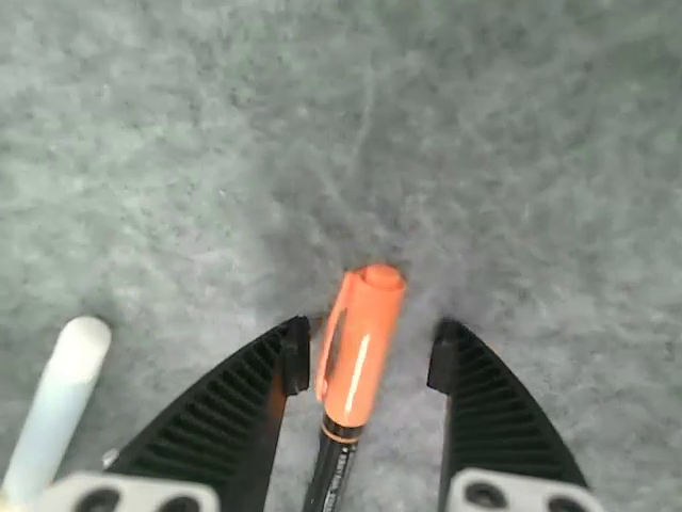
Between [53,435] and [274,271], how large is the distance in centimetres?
7.7

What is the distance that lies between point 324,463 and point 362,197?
0.073 m

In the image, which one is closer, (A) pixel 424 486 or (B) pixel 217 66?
(B) pixel 217 66

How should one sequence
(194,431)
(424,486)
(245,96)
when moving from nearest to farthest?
(194,431) → (245,96) → (424,486)

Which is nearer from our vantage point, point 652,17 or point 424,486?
point 652,17

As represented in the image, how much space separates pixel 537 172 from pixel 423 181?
1.04 inches

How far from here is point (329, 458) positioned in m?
0.130

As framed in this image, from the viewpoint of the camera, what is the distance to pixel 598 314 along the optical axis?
0.123 metres

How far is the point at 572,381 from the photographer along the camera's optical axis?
129 mm

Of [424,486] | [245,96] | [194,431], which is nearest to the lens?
[194,431]

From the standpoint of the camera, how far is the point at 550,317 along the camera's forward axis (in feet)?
0.405

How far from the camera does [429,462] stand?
13.8 centimetres

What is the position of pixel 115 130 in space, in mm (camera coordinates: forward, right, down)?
(112, -55, -29)

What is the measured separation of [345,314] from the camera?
12.0 centimetres

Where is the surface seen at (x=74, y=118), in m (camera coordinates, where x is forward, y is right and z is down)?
(0.112, -0.064, -0.032)

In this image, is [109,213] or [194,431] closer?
[194,431]

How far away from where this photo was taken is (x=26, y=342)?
0.428 ft

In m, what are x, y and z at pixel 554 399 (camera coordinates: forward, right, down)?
(0.131, 0.055, 0.039)

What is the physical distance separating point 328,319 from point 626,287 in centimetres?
7.5

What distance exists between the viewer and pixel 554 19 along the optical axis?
0.103 metres

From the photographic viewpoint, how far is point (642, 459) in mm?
136

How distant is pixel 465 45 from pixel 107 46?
79 mm
